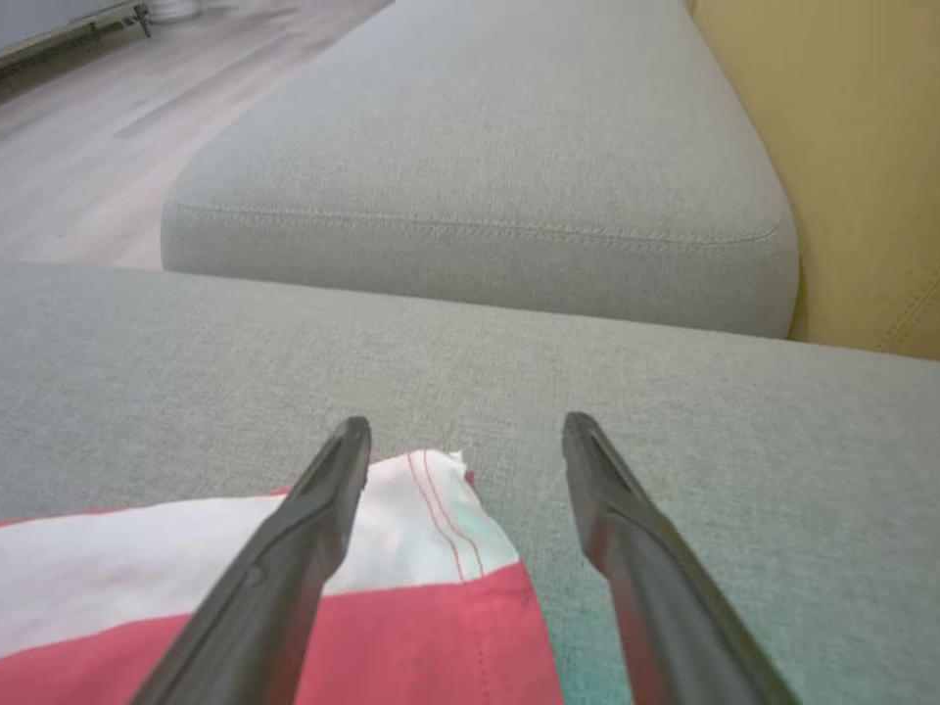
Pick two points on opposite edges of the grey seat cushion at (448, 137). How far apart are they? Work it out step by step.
Real span ≈ 49.4 cm
Endpoints: (244, 115), (777, 174)
Apparent span = √((777 - 244)² + (174 - 115)²) = 536 px
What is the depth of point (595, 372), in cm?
20.0
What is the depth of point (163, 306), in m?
0.248
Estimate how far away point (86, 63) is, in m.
2.100
